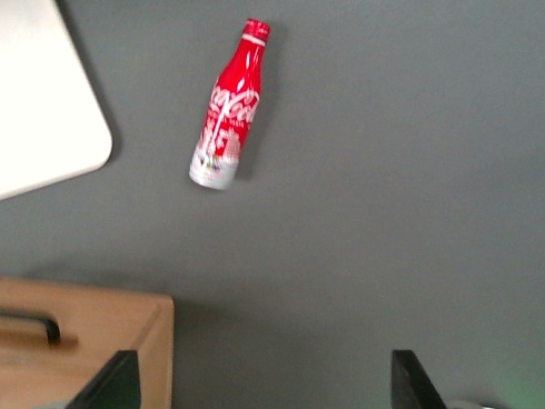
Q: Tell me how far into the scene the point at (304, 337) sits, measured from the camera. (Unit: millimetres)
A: approx. 599 millimetres
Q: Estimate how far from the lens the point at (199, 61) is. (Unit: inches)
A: approx. 19.7 inches
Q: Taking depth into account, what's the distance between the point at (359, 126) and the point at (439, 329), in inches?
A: approx. 12.2 inches
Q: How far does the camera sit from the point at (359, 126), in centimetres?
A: approx. 51.5 centimetres
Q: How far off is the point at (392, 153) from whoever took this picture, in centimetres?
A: approx. 52.4 centimetres
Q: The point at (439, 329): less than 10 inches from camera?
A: no
